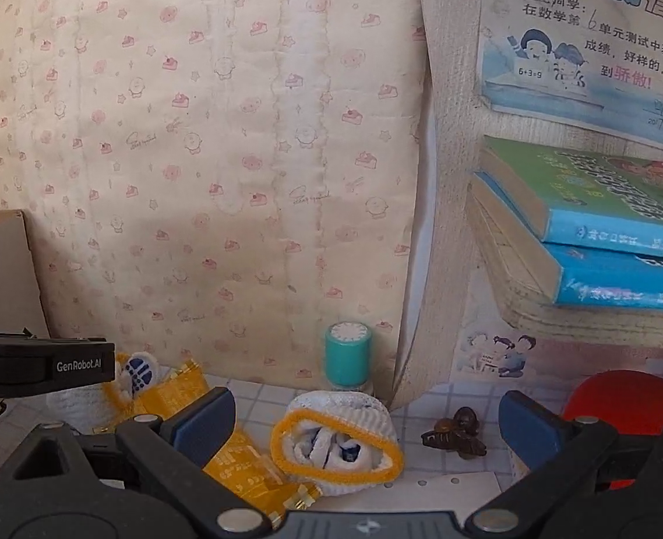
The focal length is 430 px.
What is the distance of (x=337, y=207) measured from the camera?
0.756 ft

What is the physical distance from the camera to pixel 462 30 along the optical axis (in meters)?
0.165

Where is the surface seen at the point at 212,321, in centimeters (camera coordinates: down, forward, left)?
(3.4, 28.3, 8.0)

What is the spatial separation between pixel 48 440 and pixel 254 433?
0.190 meters

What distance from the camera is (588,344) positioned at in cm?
21.2

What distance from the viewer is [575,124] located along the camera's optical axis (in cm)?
16.9

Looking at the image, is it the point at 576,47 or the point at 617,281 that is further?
the point at 576,47

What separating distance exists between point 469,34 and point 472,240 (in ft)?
0.323

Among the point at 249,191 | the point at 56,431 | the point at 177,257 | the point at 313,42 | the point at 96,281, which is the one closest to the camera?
the point at 56,431

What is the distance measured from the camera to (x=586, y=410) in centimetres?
14.4

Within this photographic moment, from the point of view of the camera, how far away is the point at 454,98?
17.9 centimetres

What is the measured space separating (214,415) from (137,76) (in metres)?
0.205

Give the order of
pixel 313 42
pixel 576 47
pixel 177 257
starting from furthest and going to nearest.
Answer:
pixel 177 257 > pixel 313 42 > pixel 576 47

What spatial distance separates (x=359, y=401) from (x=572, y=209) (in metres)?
0.156

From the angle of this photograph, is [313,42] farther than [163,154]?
No

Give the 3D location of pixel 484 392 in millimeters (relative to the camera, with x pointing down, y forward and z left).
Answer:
(72, 237, -89)

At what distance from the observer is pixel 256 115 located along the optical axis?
0.711 feet

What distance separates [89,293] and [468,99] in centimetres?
28.8

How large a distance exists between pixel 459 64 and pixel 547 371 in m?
0.173

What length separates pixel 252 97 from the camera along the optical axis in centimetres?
21.3

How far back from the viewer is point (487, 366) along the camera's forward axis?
230 mm

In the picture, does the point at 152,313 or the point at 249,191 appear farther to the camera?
the point at 152,313

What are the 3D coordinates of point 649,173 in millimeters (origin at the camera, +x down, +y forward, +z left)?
(-44, 149, -137)
